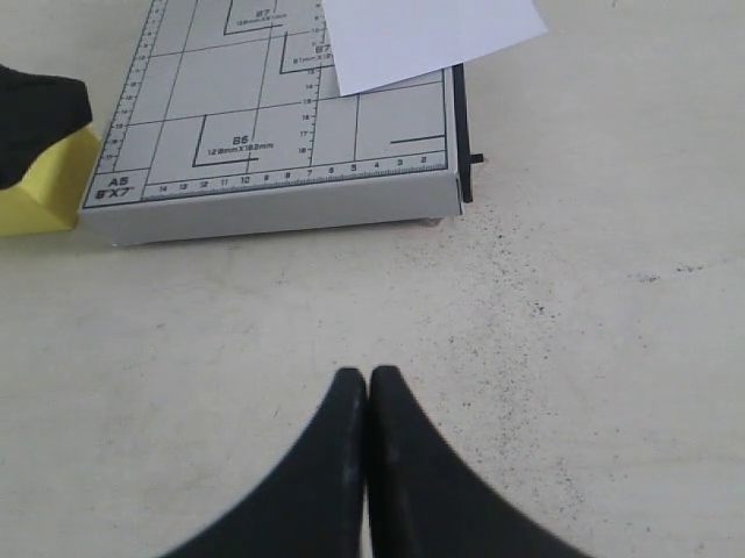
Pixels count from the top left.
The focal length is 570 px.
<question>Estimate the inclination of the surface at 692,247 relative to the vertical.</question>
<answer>Approx. 90°</answer>
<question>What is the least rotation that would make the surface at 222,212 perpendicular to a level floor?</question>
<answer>Approx. 0°</answer>
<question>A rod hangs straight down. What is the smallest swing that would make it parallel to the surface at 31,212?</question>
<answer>Approx. 1°</answer>
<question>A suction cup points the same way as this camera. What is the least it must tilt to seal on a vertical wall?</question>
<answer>Approx. 59°</answer>
